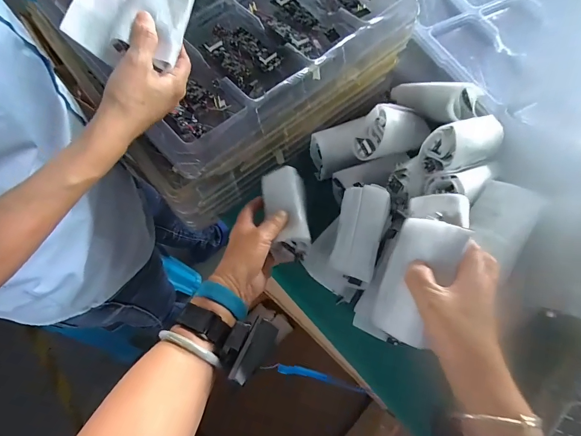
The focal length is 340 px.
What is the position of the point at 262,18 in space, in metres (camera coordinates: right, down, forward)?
(-0.039, -0.276, 0.467)

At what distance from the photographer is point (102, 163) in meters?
0.300

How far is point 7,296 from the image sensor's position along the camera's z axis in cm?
36.0

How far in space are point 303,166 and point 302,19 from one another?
0.207 m

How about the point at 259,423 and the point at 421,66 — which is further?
the point at 259,423

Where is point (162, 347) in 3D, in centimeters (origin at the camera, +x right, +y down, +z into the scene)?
(-11.6, 11.7, 30.6)

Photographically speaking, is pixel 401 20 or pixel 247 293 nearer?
pixel 247 293

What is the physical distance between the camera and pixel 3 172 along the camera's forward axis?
323mm

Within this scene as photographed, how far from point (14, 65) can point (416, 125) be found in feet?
1.536

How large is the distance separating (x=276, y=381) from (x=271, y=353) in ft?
0.244

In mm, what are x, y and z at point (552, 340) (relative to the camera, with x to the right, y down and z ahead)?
(274, 128, 358)

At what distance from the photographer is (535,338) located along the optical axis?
368mm

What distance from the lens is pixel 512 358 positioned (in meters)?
0.367

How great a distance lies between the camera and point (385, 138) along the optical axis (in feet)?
1.463

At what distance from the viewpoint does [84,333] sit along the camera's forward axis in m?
1.335

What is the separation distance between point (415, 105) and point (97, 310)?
0.544 m

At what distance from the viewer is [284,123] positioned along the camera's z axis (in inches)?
17.29

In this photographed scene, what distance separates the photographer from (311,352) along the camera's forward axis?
37.48 inches

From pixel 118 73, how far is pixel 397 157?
0.368 metres

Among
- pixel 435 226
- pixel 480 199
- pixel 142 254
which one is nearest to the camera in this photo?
pixel 435 226

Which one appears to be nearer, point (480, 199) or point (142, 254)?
point (480, 199)

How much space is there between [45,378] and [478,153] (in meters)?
1.578

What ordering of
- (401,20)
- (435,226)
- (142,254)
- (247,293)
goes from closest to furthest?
(435,226), (247,293), (401,20), (142,254)
